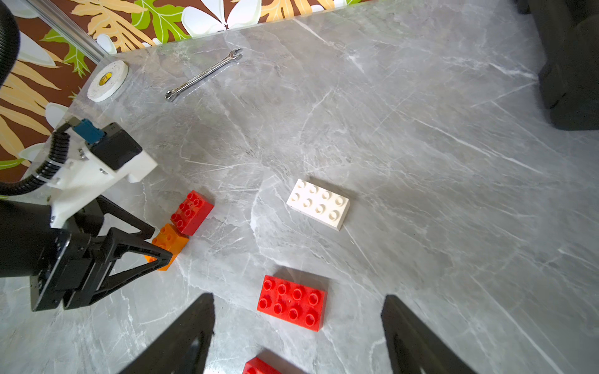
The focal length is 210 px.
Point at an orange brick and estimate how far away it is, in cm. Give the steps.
Location: (171, 240)
Edge pixels: (154, 238), (177, 256)
Apparent size = √((177 - 154)² + (256 - 238)²) = 29 px
Actual size ≈ 3.7 cm
Depth = focal length × actual size / apparent size = 210 × 3.7 / 29 = 26.8 cm
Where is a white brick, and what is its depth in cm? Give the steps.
Location: (313, 200)
Edge pixels: (292, 190), (345, 215)
Apparent size = √((345 - 292)² + (215 - 190)²) = 59 px
Actual size ≈ 6.6 cm
Depth = focal length × actual size / apparent size = 210 × 6.6 / 59 = 23.5 cm
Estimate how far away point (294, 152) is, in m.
0.291
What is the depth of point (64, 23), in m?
0.571
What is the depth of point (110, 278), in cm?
21.3
